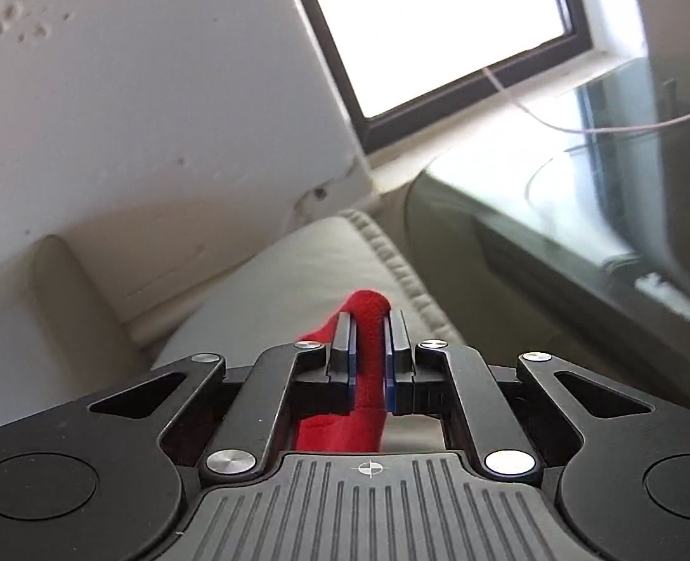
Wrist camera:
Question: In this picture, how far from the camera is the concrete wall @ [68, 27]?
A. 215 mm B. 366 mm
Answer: B. 366 mm

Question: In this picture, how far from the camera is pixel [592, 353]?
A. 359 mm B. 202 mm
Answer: A. 359 mm

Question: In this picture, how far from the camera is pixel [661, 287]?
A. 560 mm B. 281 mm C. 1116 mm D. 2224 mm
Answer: B. 281 mm

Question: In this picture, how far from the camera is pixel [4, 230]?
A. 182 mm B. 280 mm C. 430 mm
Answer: C. 430 mm

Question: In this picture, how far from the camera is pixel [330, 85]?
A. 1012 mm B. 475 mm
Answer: B. 475 mm

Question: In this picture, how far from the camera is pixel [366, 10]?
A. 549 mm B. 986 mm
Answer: A. 549 mm

